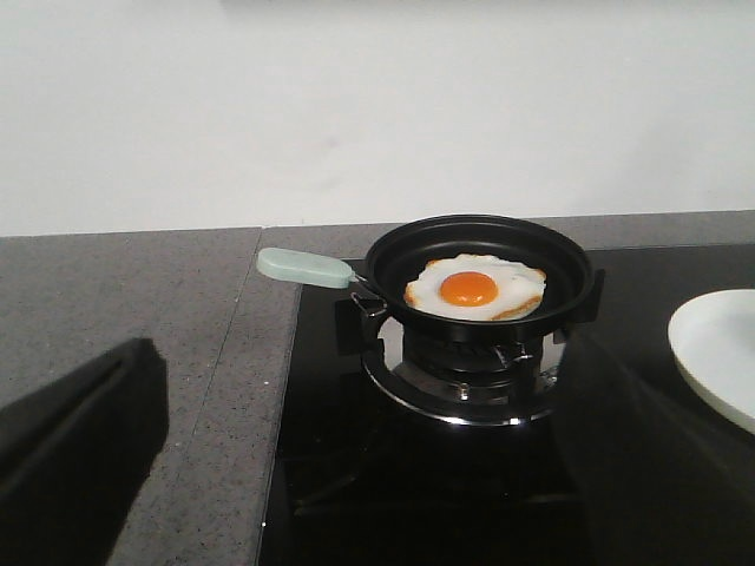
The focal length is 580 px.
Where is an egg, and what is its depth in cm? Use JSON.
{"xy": [467, 285], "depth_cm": 42.1}
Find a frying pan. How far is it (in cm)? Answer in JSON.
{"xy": [396, 258], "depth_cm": 47.7}
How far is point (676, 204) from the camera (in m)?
0.73
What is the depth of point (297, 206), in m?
0.71
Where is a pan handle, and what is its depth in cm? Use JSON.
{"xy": [281, 264], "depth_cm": 37.6}
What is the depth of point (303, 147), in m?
0.67
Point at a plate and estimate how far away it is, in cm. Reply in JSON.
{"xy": [711, 329], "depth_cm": 48.1}
